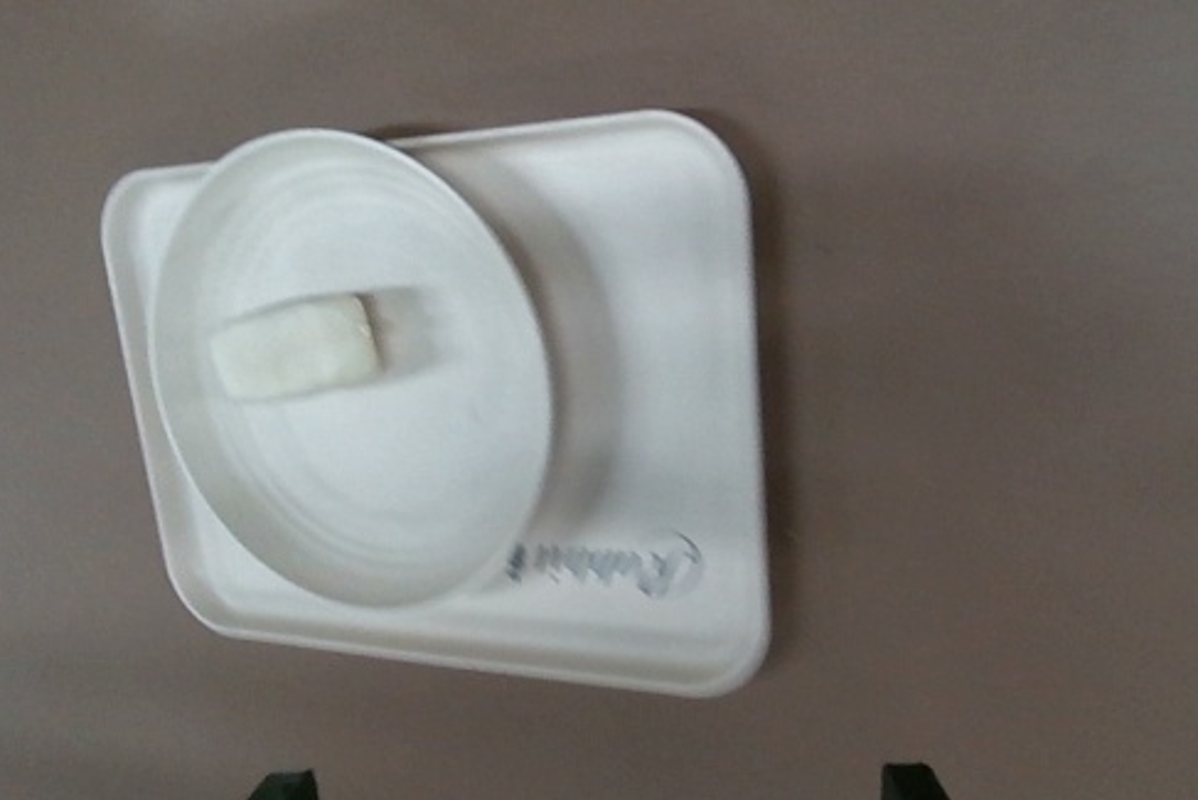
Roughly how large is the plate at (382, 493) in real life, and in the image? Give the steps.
Real size ≈ 20.6 cm
Edges: (351, 134), (351, 601)
Apparent size = 601 − 134 = 467 px
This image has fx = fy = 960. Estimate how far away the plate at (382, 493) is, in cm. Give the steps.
Distance from the camera = focal length × real size ÷ apparent size = 960 × 20.6 ÷ 467 = 42.3 cm
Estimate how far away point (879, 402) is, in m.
0.336
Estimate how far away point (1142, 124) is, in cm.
28.6
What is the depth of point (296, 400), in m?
0.429
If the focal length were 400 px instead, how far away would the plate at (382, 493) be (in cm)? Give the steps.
Distance from the camera = focal length × real size ÷ apparent size = 400 × 20.6 ÷ 467 = 17.6 cm
